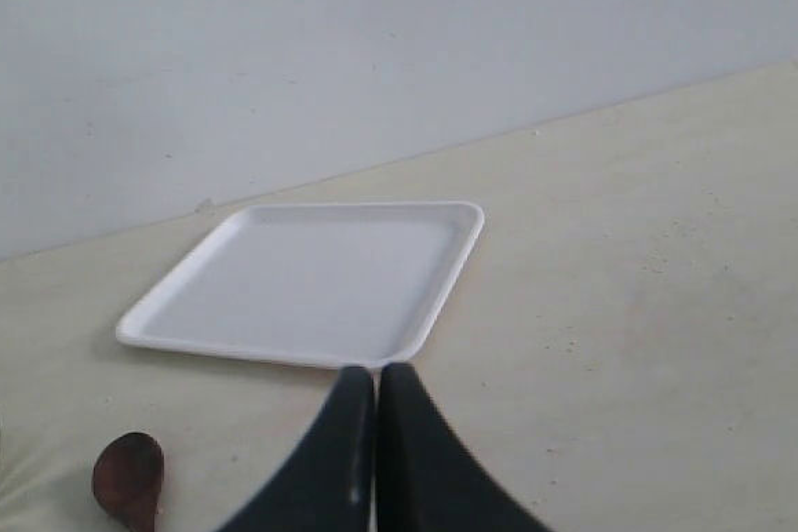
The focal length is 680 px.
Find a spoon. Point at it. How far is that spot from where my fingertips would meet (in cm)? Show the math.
Where the fingertips would meet: pixel (375, 412), depth ≈ 12.0 cm
Spoon: pixel (128, 467), depth ≈ 39.2 cm
Ahead = object depth − fingertip depth = 39.2 − 12.0 = 27.2 cm
Right of the fingertips ≈ -14.3 cm
Down from the fingertips ≈ 10.3 cm
Straight-line distance = √(ahead² + right² + down²) = √(27.2² + (-14.3)² + 10.3²) = 32.4 cm
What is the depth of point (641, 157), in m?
0.574
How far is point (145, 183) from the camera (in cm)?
69.7
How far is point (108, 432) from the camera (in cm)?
44.5
